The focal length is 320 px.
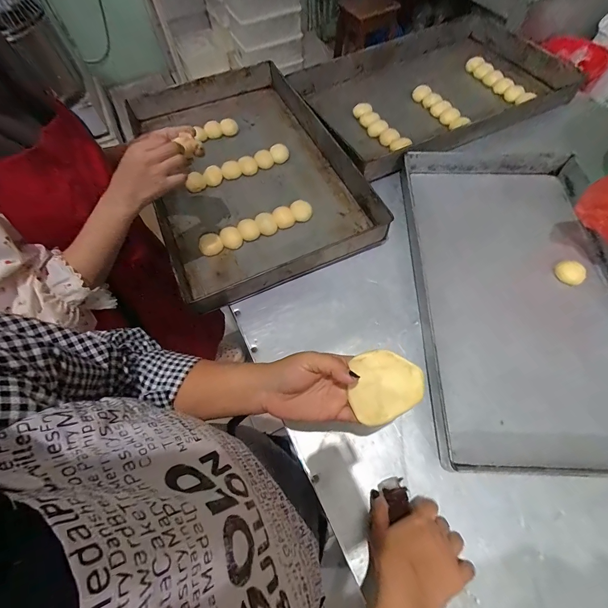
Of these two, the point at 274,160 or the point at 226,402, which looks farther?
the point at 274,160

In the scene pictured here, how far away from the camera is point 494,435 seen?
1.606 feet

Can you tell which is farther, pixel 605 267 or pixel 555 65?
pixel 555 65

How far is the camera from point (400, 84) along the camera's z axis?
0.928 metres

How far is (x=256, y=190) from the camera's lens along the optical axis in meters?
0.773

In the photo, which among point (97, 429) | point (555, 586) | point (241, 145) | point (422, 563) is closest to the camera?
point (97, 429)

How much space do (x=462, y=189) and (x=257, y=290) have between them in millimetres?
549

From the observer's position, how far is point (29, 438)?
0.175 m

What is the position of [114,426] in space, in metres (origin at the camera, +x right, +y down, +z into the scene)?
(-0.130, 0.084, 0.219)

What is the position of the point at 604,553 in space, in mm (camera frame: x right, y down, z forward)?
(395, 327, 419)

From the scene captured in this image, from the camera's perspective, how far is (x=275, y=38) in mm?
2110

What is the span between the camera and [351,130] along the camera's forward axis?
34.65 inches

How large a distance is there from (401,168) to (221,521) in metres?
0.763

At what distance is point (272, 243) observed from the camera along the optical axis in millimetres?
671

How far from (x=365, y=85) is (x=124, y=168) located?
0.794m

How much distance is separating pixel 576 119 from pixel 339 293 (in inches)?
31.01

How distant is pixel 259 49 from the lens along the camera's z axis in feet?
7.138

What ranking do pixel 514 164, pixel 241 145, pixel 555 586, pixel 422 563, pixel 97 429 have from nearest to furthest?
1. pixel 97 429
2. pixel 422 563
3. pixel 555 586
4. pixel 514 164
5. pixel 241 145

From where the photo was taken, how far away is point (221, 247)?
65.8 cm

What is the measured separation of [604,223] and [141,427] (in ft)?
2.468

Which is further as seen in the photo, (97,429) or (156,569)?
(97,429)

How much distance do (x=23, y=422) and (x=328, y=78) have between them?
1053 millimetres

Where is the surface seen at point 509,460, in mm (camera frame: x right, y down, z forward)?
(303, 230, 471)
